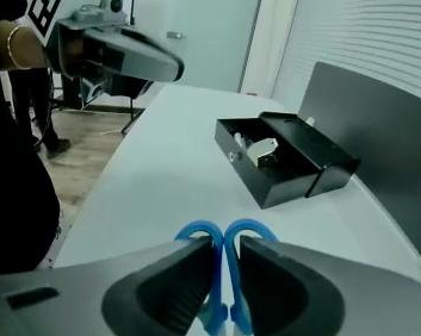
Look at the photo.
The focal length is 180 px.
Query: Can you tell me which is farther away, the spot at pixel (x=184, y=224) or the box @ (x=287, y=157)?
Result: box @ (x=287, y=157)
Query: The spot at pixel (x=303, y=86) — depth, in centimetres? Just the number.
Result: 67.0
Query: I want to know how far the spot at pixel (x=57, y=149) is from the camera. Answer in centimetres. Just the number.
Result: 133.2
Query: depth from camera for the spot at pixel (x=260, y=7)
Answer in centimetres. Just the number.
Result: 129.8
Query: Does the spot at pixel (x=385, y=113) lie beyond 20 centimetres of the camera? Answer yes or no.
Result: Yes
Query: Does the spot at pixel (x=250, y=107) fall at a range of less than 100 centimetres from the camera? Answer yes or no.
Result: Yes
